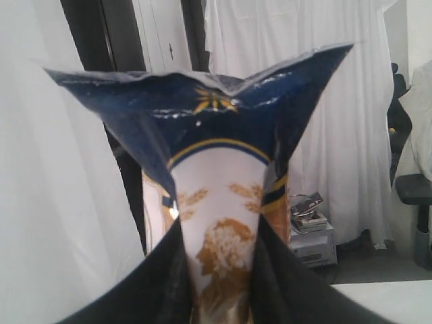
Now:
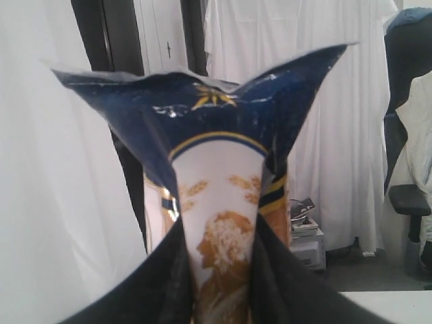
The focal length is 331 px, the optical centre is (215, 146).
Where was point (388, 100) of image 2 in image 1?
[392, 92]
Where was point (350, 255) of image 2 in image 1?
[362, 248]
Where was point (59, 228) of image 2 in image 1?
[64, 230]
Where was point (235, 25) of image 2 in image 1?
[235, 22]
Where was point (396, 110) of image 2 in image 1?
[399, 99]
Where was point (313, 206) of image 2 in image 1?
[321, 200]
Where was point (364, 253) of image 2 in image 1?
[375, 246]
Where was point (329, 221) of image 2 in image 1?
[338, 215]
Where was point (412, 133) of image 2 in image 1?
[416, 121]
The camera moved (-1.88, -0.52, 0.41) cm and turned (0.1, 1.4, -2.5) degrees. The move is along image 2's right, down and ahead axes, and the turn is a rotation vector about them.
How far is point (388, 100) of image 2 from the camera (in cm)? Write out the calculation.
Match in image 1: (392, 92)
Lens distortion: small
With the camera's turn undone = (392, 92) rotated by (-0.1, -1.4, 2.5) degrees = (384, 101)
Shift in x = 384 - 388 = -4 px, too small to triangulate
Estimated depth: about 180.4 cm
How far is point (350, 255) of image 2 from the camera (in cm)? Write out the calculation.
Match in image 1: (362, 248)
Lens distortion: small
With the camera's turn undone = (362, 248) rotated by (-0.1, -1.4, 2.5) degrees = (348, 254)
Shift in x = 348 - 350 = -2 px, too small to triangulate
Estimated depth: about 206.4 cm
